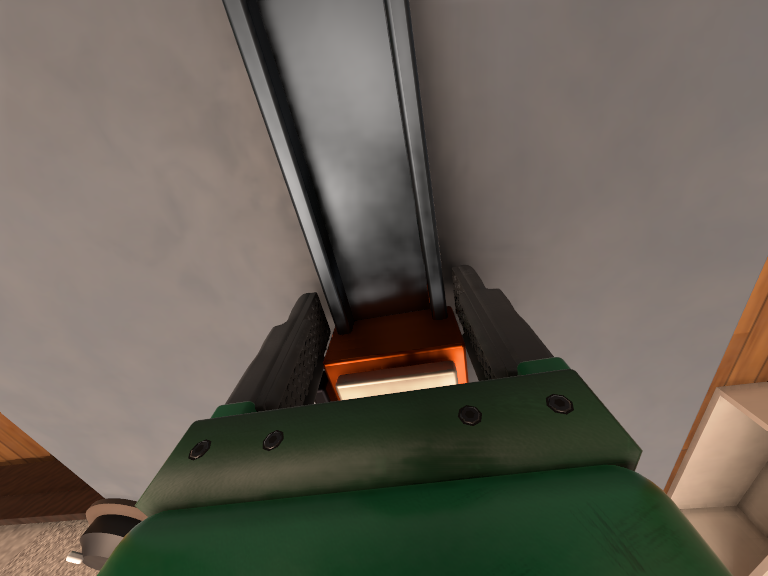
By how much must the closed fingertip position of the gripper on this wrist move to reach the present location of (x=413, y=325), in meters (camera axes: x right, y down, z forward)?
(0.013, 0.012, -0.011)

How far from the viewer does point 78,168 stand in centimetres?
13.9

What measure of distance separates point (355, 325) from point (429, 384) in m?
0.05

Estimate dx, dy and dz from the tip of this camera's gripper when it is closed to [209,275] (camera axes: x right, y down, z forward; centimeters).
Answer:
(-10.6, -1.5, 1.0)

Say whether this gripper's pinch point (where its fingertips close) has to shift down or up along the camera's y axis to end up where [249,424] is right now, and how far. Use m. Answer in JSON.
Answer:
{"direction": "down", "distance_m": 0.025}

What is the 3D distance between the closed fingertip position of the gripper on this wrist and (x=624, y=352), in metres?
0.16

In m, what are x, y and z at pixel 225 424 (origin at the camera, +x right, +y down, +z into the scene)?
(-0.039, 0.034, 0.067)

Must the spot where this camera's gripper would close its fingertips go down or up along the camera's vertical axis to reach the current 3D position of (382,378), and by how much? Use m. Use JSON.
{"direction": "down", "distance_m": 0.033}

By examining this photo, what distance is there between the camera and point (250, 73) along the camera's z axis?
9.7 cm

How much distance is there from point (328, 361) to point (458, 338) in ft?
0.20

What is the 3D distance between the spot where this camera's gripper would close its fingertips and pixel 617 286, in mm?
133

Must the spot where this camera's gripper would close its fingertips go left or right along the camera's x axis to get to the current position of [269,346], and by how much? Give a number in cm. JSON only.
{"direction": "left", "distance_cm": 4.9}

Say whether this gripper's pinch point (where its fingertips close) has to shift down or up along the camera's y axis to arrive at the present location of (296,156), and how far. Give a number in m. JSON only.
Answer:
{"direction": "up", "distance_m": 0.061}

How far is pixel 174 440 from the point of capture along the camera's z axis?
23.9cm

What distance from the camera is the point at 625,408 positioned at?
0.663ft

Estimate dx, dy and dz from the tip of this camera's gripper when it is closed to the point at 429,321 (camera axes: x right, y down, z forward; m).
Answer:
(0.022, 0.010, -0.011)

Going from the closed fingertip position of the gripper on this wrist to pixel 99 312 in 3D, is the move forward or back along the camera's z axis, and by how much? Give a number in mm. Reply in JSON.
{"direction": "forward", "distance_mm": 26}

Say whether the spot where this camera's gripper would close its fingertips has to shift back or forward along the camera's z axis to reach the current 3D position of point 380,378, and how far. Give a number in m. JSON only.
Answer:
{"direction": "back", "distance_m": 0.030}

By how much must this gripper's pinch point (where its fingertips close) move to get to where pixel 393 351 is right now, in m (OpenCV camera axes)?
(0.002, 0.022, -0.026)

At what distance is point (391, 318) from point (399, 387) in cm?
4.0
